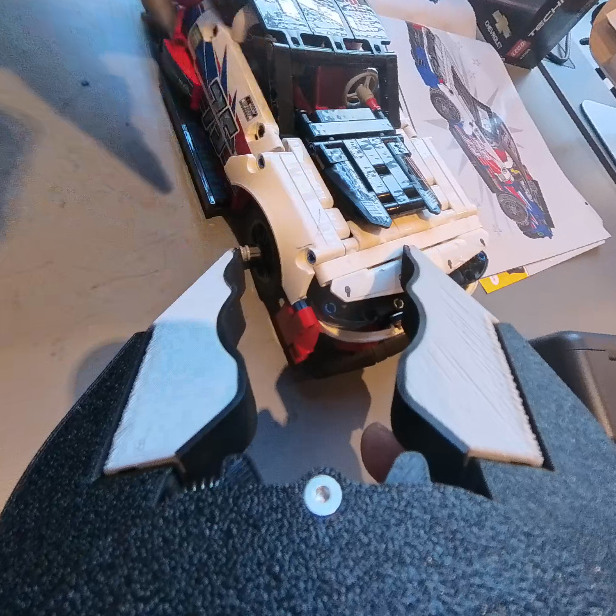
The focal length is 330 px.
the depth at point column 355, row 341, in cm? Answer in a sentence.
Point column 355, row 341 has a depth from the camera of 14.1 centimetres.
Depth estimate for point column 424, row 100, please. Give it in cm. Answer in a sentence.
The depth of point column 424, row 100 is 25.5 centimetres.
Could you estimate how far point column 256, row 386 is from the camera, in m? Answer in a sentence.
Relative to the camera, point column 256, row 386 sits at a depth of 0.158 metres.
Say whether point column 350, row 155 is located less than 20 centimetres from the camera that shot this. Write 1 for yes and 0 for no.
1
